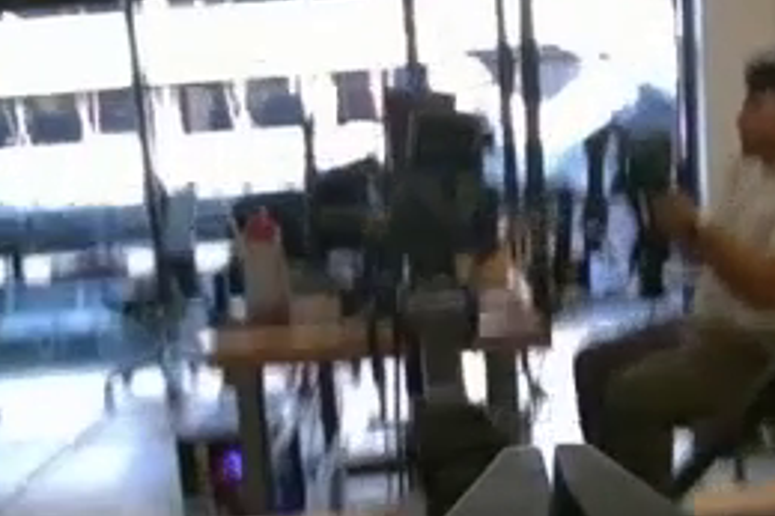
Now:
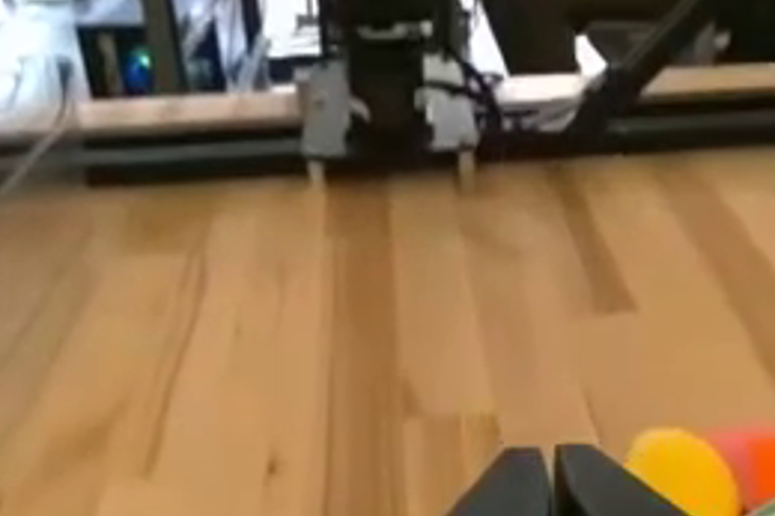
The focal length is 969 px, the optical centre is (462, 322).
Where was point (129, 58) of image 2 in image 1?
[221, 460]
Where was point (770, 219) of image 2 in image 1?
out of view
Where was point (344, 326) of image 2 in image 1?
out of view
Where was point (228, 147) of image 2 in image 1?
out of view
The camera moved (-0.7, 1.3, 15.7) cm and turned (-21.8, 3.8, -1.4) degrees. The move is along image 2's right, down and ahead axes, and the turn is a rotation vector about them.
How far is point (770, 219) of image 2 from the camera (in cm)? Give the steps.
Same point in image 1: out of view, so can't triangulate
Estimated depth ≈ 61.8 cm
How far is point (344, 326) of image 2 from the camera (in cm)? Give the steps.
Same point in image 1: out of view, so can't triangulate
Estimated depth ≈ 52.5 cm
